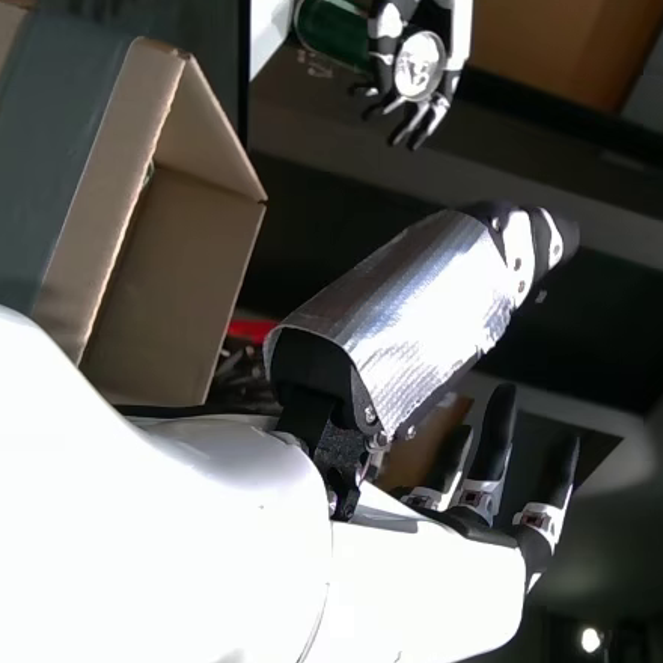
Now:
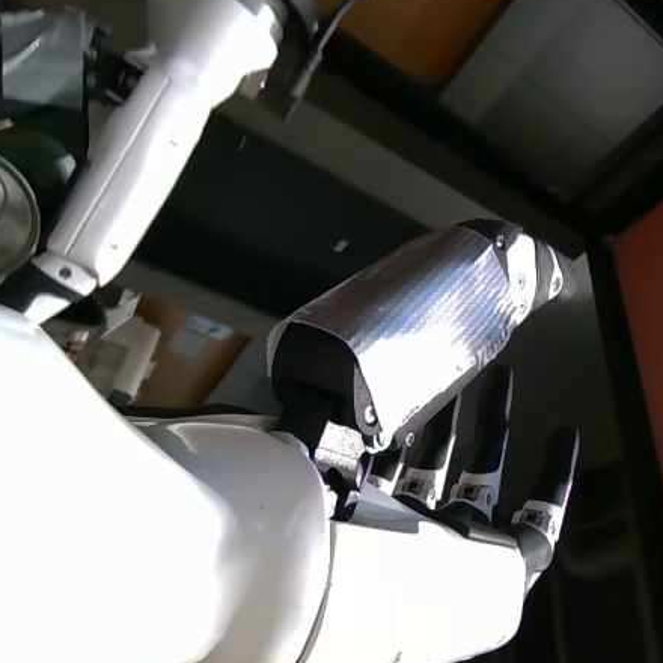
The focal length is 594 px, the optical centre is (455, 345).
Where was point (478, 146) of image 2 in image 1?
[654, 142]
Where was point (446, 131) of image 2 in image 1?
[619, 136]
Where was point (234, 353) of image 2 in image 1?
[458, 415]
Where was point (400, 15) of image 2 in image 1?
[562, 65]
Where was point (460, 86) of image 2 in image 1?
[633, 113]
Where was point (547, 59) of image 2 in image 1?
out of view
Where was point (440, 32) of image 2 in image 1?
[604, 68]
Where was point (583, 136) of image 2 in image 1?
out of view
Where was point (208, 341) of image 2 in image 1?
[435, 406]
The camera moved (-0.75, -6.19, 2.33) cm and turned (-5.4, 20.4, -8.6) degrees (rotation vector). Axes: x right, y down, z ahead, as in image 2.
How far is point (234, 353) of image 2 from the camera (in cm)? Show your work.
In image 1: (458, 415)
Lens distortion: small
Corrected for the turn = (458, 415) rotated by (5.4, -20.4, 8.6) degrees = (232, 344)
Disparity in y = 344 − 353 = -9 px, too small to triangulate
Depth by eye ≈ 403.6 cm
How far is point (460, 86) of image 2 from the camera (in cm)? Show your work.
In image 1: (633, 113)
Lens distortion: small
Corrected for the turn = (633, 113) rotated by (5.4, -20.4, 8.6) degrees = (456, 73)
Disparity in y = 73 − 86 = -13 px
Pixels from centre = 73 − 345 = -272 px
Depth = (focal length × move down − pixels from centre × move ahead) ÷ disparity = (594 × (-6.19) − (-272) × 2.33) ÷ (-13) = (-3676.86 − (-633.76)) ÷ (-13) = -3043.1 ÷ (-13) = 234.1 cm
